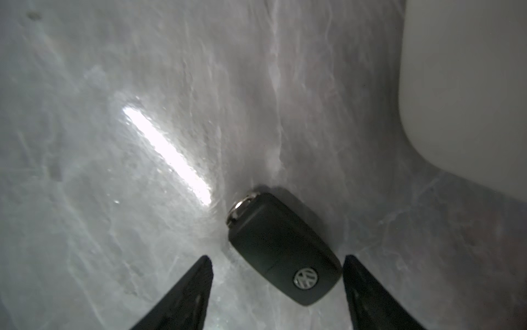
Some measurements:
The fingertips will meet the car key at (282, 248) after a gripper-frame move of 1 cm right, 1 cm up and 0 cm forward.
